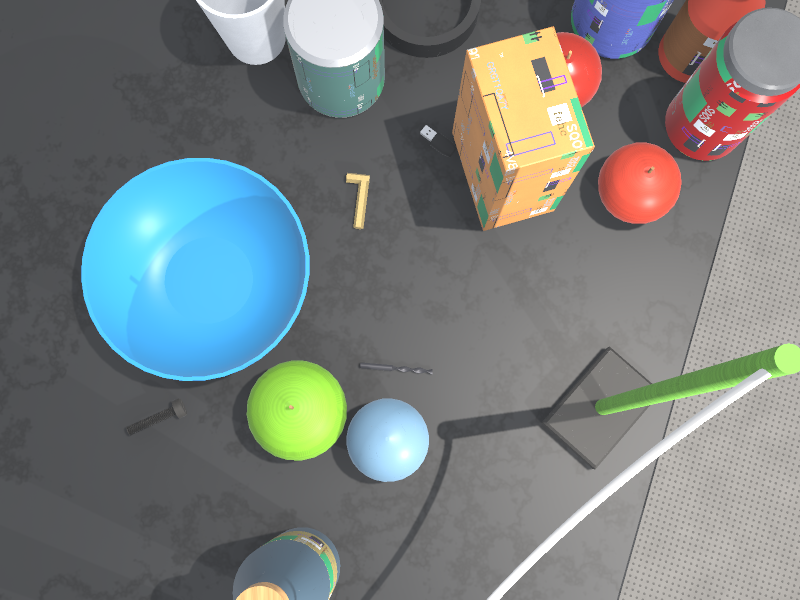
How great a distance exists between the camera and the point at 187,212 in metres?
0.761

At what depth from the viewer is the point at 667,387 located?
53.9 cm

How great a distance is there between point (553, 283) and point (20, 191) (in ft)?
1.467

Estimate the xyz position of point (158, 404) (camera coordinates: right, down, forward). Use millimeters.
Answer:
(-193, 83, 748)

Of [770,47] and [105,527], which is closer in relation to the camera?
[770,47]

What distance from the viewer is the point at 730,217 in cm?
175.7

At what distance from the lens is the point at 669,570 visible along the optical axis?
5.404 ft

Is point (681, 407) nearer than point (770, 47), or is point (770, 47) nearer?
point (770, 47)

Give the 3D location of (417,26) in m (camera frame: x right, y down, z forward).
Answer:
(0.015, -0.235, 0.803)

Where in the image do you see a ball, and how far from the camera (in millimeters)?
[387, 440], 681 millimeters

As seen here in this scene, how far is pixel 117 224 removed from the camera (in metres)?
0.734

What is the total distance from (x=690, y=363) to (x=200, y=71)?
1.192 meters

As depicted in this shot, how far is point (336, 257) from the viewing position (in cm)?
76.9

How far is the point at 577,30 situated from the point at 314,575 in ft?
1.613

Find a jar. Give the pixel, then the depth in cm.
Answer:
(737,85), 65.2 cm

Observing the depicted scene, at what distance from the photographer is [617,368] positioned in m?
0.739

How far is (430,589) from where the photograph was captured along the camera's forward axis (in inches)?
28.53

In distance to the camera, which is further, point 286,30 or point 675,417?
point 675,417

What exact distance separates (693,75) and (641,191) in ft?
0.317
